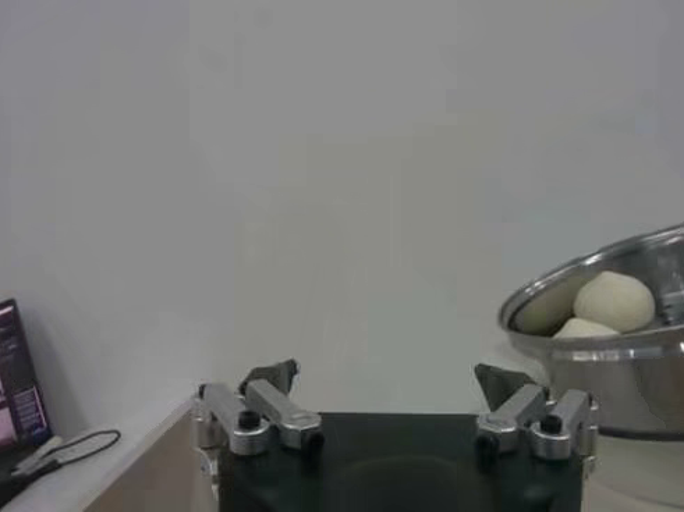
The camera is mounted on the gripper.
[request] What's nearer the camera in this picture, the baozi @ (615, 301) or the spot at (403, 152)?
[reply] the baozi @ (615, 301)
[request] From the camera, how far is the spot at (453, 269)? Use metres.
[reply] 0.724 m
[request] Looking at this photo, what's the depth of the spot at (353, 342)? Use metres.
[reply] 0.752 m
[request] Depth reading at the spot at (482, 348)? Use metres.
[reply] 0.721 m
